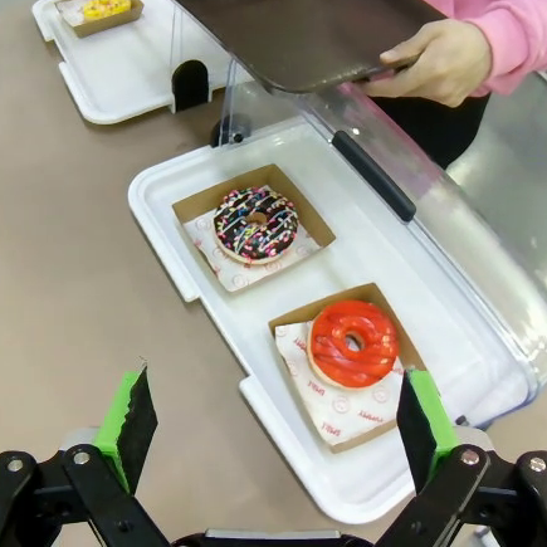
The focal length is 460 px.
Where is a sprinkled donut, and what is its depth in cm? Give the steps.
Pixel: (255, 220)
Endpoints: (214, 225), (297, 225)
Apparent size = 297 - 214 = 83 px
Real size: about 9.1 cm
Distance = focal length * real size / apparent size = 460 * 9.1 / 83 = 50.4 cm
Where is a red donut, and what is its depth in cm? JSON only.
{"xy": [356, 364], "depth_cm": 42.7}
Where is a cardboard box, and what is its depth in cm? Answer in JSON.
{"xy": [208, 200], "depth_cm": 52.2}
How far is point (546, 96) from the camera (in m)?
2.515
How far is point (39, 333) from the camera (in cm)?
43.8
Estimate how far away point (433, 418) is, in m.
0.106
